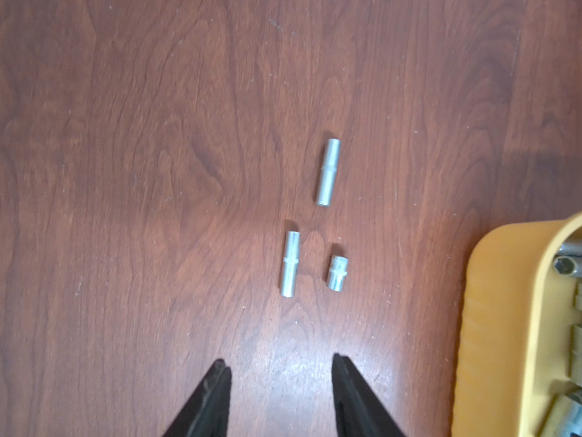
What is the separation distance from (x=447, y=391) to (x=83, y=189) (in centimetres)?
33.2

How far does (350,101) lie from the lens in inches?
7.94

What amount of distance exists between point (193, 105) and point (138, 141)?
0.154 ft

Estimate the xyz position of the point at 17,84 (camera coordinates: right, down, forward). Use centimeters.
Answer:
(-19.3, -8.8, 17.0)

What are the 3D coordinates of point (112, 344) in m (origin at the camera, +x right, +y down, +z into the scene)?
(-0.134, 0.088, 0.181)

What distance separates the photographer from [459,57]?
0.214 m

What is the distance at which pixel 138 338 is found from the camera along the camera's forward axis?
0.184m

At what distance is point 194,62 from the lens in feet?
0.607

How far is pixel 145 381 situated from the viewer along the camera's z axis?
0.185 m

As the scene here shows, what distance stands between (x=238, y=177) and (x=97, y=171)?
0.101m

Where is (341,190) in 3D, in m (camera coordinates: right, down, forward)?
(0.041, -0.021, 0.202)

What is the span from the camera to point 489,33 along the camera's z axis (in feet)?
0.712

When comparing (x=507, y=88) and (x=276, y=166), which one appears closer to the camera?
(x=276, y=166)

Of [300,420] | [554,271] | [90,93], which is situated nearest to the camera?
[90,93]

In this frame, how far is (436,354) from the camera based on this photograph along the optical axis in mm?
216

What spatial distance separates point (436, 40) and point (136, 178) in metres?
0.263

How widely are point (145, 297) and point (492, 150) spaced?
12.09 inches

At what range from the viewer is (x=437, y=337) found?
216 millimetres

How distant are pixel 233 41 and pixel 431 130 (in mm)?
173

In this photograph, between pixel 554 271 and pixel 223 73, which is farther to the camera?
pixel 554 271

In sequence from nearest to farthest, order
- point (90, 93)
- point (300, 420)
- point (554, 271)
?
1. point (90, 93)
2. point (300, 420)
3. point (554, 271)

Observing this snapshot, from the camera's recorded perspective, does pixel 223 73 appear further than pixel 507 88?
No

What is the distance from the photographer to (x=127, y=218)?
0.593ft
